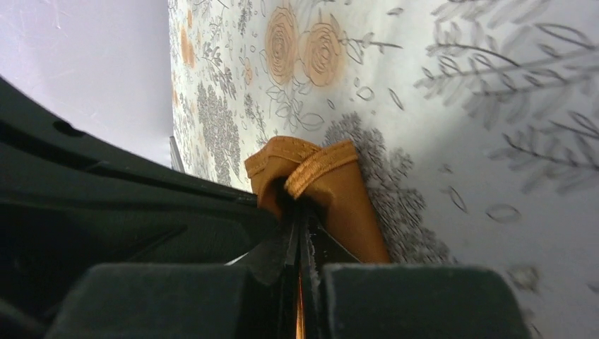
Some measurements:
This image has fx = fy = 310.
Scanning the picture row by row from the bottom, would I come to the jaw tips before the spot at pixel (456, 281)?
no

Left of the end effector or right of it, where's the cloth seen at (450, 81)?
right

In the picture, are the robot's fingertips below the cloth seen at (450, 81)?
yes

